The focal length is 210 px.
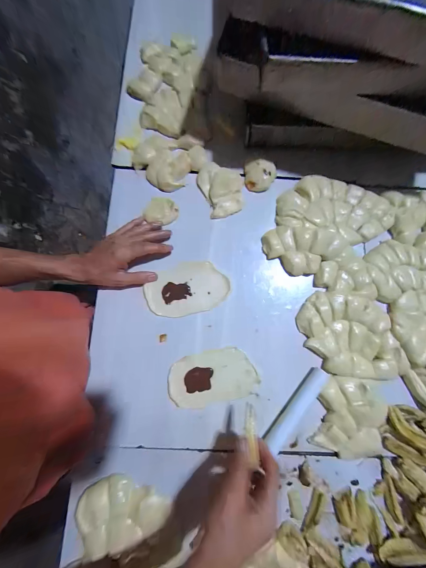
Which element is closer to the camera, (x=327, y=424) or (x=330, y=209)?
(x=327, y=424)

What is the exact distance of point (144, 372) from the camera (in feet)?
1.396

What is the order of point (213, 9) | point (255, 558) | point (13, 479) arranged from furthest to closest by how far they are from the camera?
point (213, 9)
point (255, 558)
point (13, 479)

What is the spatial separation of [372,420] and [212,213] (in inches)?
17.62

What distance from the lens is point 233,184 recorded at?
1.349 feet

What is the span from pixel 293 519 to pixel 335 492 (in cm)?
7.7

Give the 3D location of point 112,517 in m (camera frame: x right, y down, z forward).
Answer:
(-0.150, 0.350, 0.323)

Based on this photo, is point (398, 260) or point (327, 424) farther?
point (398, 260)

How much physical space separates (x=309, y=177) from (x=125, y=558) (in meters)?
0.693

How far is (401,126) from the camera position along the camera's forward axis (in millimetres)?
328

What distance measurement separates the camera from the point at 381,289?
1.186 ft

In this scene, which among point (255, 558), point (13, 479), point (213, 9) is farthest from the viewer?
point (213, 9)

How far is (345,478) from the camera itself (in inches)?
12.73

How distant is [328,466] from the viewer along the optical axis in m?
0.329

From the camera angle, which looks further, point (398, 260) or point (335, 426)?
point (398, 260)

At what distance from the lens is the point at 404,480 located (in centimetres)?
30.8

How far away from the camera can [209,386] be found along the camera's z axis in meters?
0.359

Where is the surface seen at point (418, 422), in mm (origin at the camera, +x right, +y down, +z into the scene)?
(341, 228, 325)

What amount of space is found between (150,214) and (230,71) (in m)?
0.272

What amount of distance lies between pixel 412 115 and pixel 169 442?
65.1cm

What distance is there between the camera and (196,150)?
1.378 feet

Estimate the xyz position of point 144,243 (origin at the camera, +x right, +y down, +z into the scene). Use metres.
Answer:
(-0.116, -0.070, 0.370)

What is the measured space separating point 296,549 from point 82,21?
715 millimetres
